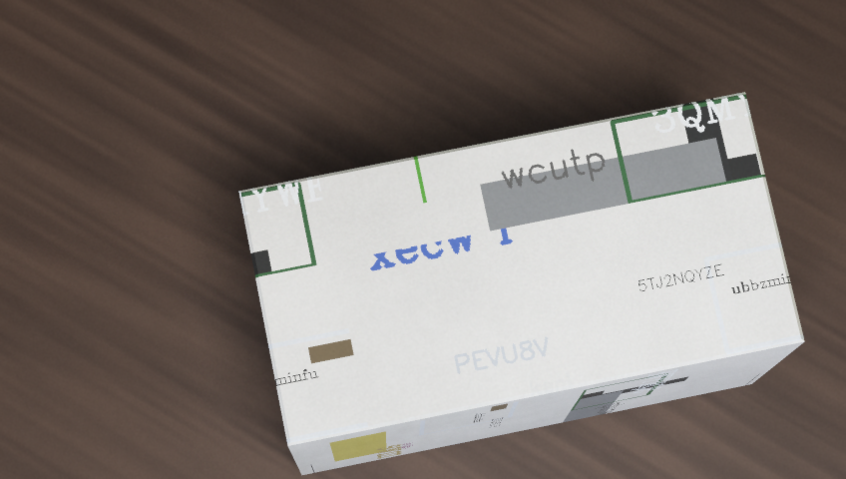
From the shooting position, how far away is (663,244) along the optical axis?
0.507m

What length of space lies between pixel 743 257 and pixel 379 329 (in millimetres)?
85

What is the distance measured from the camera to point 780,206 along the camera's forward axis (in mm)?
589

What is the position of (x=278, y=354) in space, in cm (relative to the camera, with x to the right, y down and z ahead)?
(-3.3, 2.6, 50.1)

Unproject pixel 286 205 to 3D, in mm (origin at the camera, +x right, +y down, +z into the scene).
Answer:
(-31, -8, 508)

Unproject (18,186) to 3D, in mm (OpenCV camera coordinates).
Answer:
(-107, -14, 587)

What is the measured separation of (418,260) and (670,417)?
10.6 centimetres

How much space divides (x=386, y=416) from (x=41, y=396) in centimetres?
12.0

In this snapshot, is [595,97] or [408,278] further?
[595,97]

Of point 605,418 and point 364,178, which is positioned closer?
point 364,178

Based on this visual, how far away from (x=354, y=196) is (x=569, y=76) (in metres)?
0.108

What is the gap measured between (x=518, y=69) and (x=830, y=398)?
0.120 metres

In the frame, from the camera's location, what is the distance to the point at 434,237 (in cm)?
50.7

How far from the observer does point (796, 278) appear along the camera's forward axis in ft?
1.920

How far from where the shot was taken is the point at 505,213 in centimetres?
50.8

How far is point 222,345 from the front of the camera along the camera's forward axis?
22.84 inches

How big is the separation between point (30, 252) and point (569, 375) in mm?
162

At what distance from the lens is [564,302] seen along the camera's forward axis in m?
0.504

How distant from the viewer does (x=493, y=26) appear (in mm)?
597

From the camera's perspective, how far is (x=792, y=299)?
1.657 ft

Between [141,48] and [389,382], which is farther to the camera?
[141,48]
